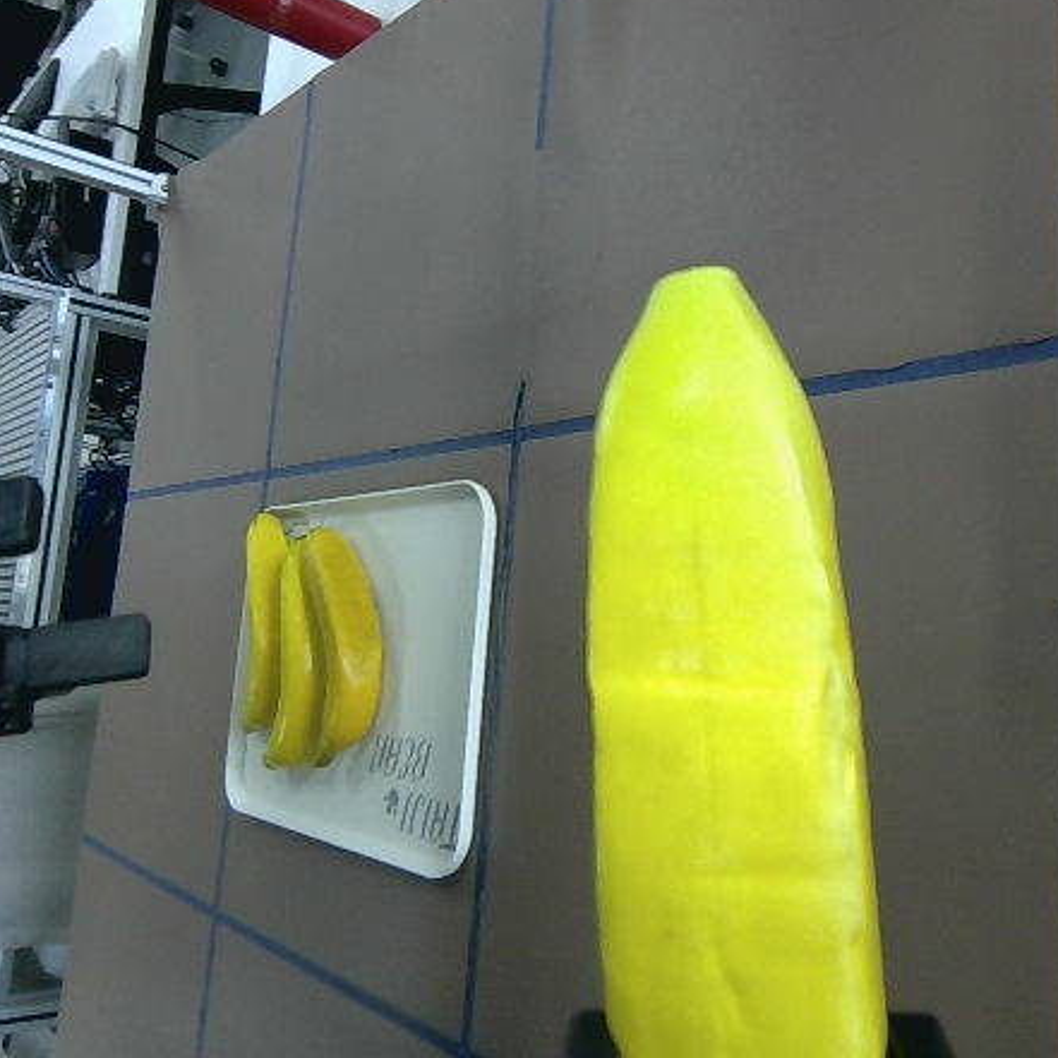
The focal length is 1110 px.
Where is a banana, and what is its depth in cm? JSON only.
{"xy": [737, 908], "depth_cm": 13.2}
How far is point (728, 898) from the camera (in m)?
0.13
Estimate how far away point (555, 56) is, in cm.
79.2
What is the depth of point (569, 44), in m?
0.78
